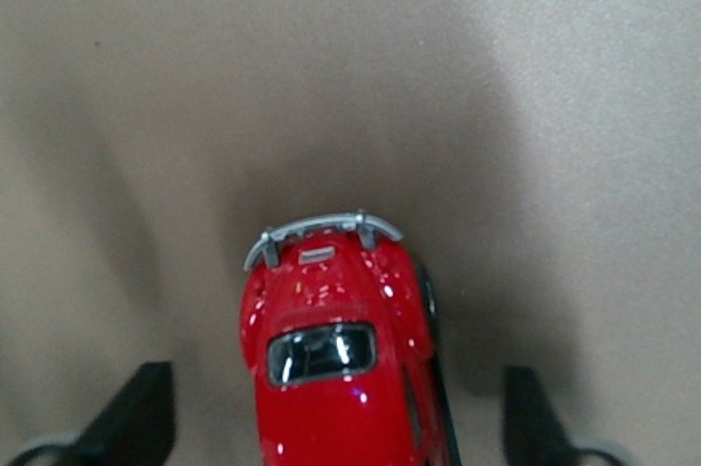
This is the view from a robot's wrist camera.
Prompt: Is the toy located at column 337, row 315 less than 3.2 cm from the gripper's fingertips? (yes/no)
Response: No.

